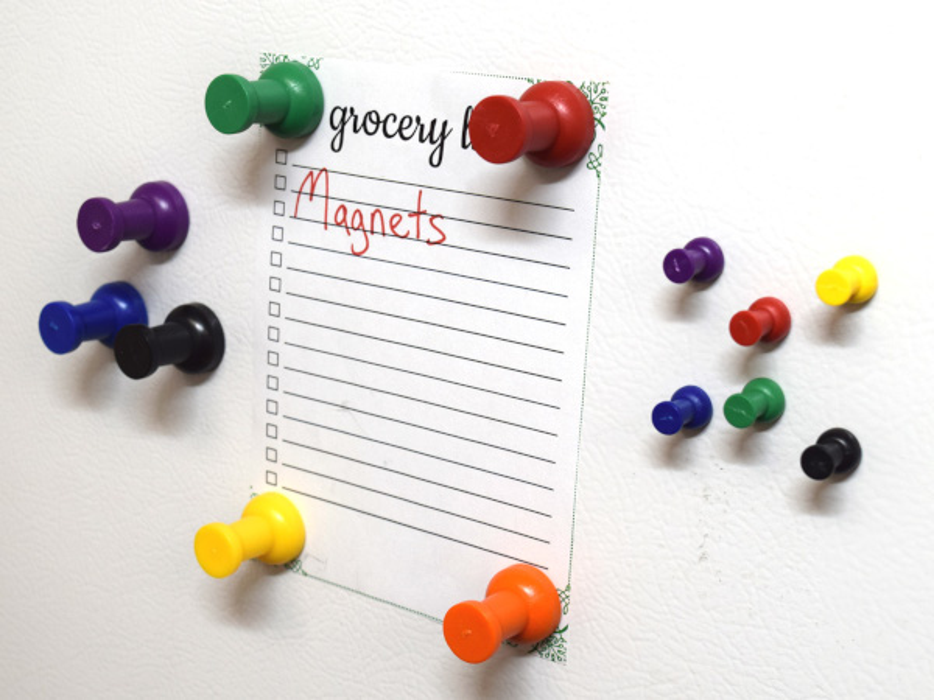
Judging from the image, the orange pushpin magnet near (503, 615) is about 0.027 metres long.
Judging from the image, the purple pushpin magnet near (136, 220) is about 0.027 metres long.
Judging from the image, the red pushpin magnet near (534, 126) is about 0.026 metres long.
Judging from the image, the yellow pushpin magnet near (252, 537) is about 0.028 metres long.
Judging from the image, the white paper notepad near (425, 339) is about 0.127 metres long.
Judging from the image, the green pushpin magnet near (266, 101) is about 0.027 metres long.
